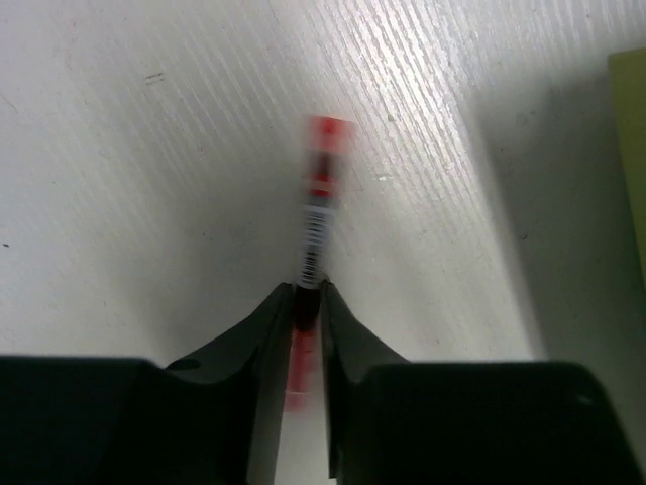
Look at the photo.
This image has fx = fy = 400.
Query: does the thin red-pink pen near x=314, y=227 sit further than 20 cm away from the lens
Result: no
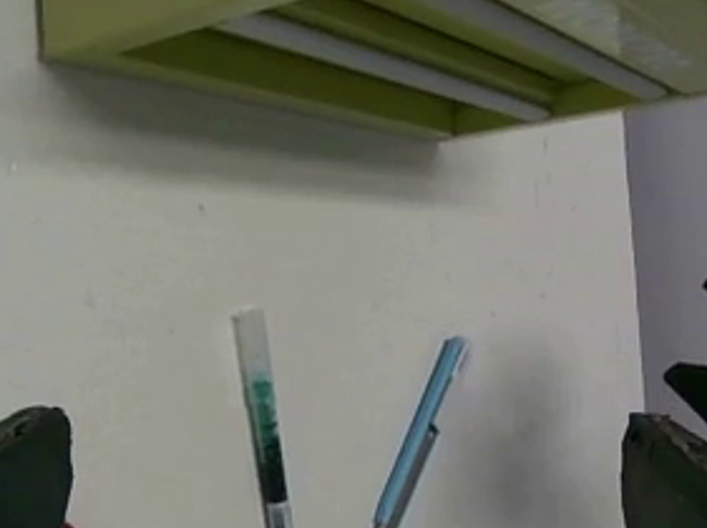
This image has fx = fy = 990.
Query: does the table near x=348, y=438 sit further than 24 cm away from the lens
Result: yes
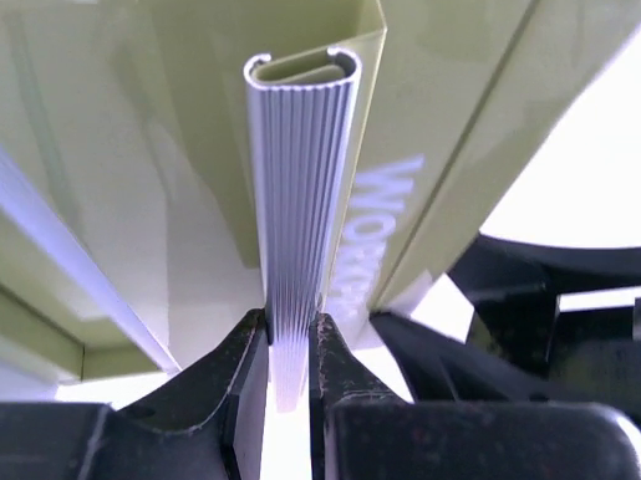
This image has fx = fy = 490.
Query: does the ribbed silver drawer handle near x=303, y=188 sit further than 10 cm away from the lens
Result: no
